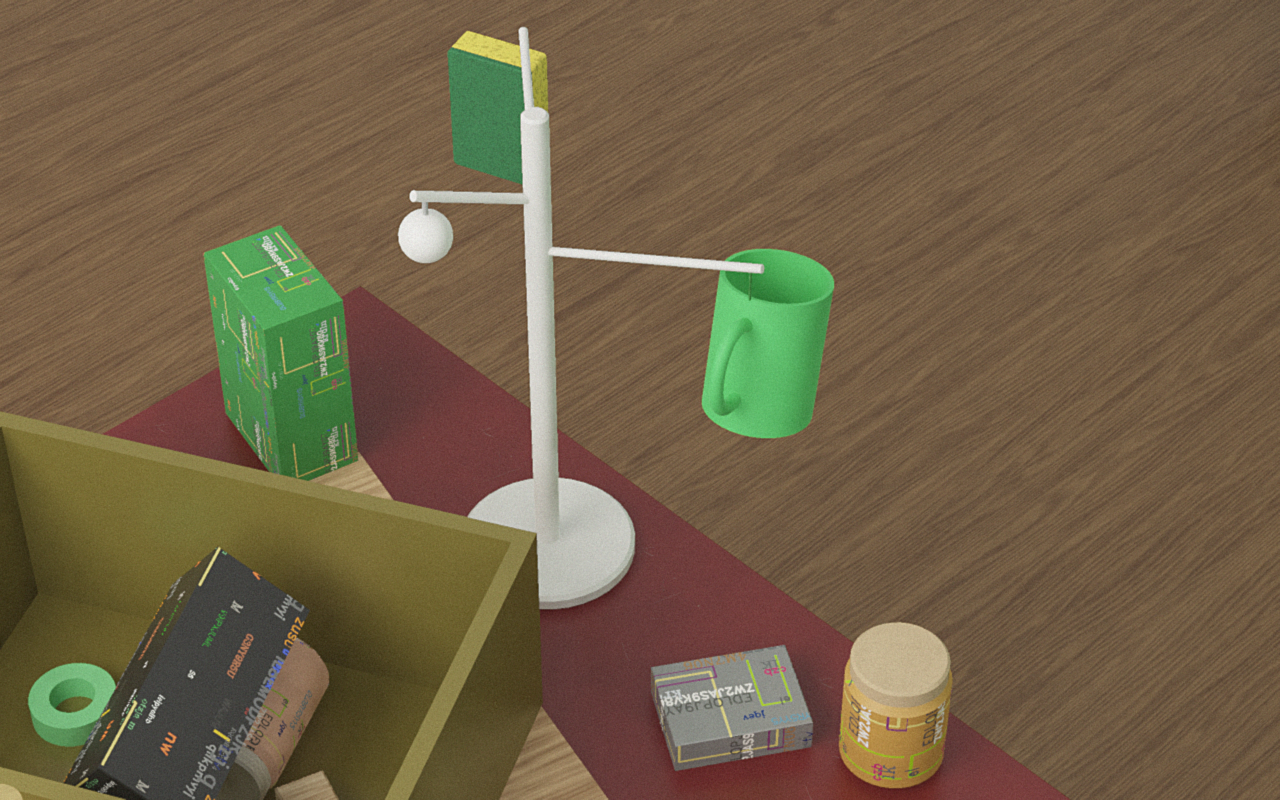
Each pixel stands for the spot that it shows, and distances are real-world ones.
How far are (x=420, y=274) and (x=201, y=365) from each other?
32.1 centimetres

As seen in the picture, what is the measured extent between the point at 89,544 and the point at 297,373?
19.9 centimetres

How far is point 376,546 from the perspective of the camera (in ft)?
5.83

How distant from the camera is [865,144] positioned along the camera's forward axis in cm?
365.6

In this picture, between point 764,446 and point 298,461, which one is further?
point 764,446

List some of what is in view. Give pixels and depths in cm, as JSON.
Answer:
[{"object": "mug", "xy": [767, 344], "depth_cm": 173.0}]

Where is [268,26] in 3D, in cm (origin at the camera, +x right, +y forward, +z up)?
(-54.7, 386.7, 55.0)

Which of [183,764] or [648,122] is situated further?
[648,122]

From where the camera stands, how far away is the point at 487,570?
5.765 ft

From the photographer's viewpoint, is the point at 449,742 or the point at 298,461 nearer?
the point at 449,742

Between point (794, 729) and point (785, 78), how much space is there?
2085 millimetres

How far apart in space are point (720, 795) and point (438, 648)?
221 millimetres

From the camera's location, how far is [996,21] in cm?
388.1

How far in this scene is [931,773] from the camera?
5.892 feet

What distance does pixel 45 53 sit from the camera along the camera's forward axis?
3.81 m

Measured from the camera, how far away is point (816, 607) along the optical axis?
3002 millimetres

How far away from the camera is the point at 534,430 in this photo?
1.88 meters

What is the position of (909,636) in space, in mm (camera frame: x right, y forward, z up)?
(182, 1769, -159)
